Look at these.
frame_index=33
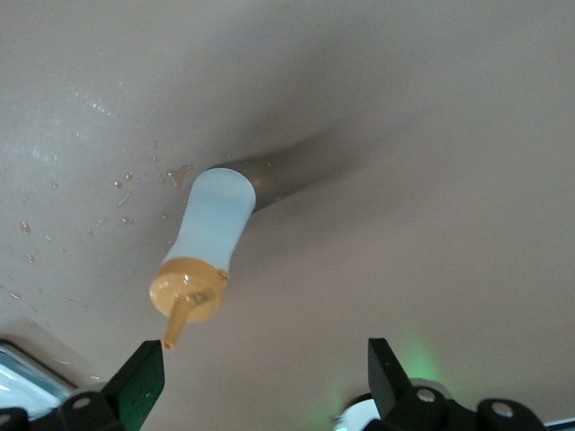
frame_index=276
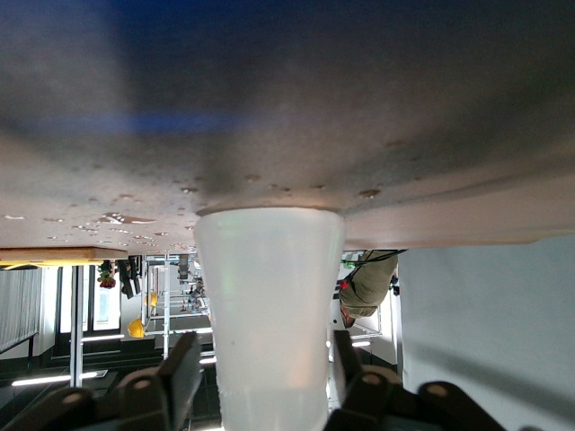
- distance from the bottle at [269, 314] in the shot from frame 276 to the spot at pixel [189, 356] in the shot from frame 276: 3.7cm
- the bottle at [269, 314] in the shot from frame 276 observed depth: 13.3cm
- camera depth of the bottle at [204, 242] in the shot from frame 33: 28.0cm
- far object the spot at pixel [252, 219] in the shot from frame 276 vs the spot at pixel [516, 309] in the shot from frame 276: The spot at pixel [516, 309] in the shot from frame 276
